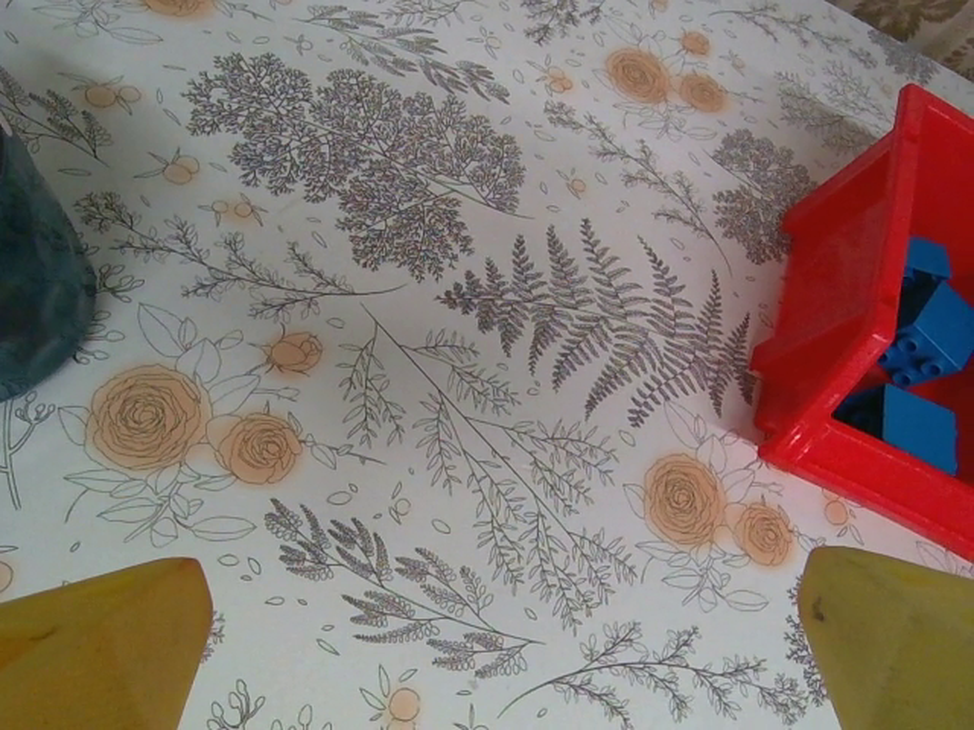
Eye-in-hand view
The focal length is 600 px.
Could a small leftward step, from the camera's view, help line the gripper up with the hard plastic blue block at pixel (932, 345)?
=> no
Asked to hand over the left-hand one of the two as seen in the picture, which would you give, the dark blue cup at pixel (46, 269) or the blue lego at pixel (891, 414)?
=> the dark blue cup
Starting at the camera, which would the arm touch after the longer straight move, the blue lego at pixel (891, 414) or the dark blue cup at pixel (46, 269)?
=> the blue lego
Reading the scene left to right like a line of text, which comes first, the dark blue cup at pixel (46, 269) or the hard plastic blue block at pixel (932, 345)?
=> the dark blue cup
